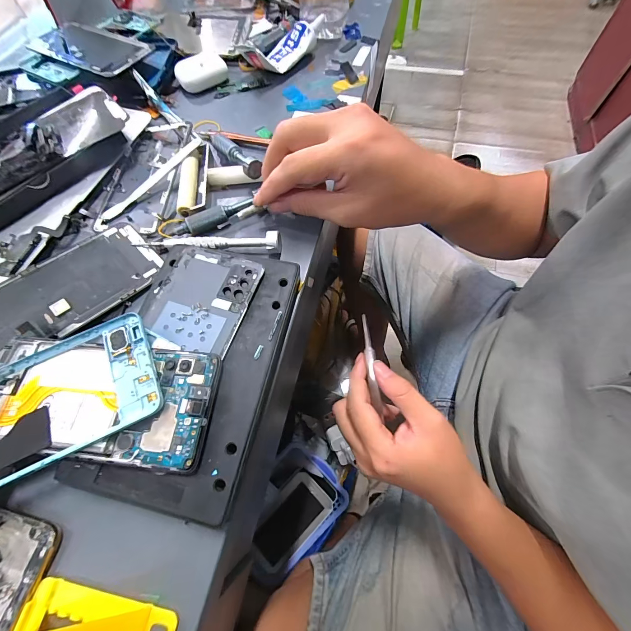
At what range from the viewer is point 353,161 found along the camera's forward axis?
7.93 inches

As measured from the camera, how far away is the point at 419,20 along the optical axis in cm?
176.7

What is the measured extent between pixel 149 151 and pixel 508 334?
0.45 meters

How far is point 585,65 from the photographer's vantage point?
130.6 cm

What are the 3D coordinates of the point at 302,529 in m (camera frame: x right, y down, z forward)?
(-0.025, 0.417, 0.589)

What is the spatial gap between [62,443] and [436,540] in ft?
1.21

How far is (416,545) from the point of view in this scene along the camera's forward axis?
34.0cm

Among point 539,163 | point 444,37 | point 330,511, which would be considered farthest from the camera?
point 444,37

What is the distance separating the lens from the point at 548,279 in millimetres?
308

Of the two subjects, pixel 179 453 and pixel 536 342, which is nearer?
pixel 179 453

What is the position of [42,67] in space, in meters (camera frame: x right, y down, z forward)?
(-0.319, -0.289, 0.353)

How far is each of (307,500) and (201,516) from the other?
0.50 m

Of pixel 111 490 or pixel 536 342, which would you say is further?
pixel 536 342

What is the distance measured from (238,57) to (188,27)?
9.2cm

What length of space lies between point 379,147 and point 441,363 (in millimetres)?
357

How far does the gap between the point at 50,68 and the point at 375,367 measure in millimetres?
498

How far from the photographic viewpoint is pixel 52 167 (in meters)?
0.28

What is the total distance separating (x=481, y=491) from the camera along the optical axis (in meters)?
0.26

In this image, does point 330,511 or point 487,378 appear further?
point 330,511

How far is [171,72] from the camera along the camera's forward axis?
0.37 metres

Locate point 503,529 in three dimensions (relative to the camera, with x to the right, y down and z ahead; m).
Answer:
(0.157, 0.178, 0.252)

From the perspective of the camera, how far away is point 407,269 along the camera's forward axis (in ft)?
1.67

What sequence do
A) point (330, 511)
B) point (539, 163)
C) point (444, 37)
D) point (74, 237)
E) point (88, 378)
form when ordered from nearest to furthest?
point (88, 378), point (74, 237), point (330, 511), point (539, 163), point (444, 37)
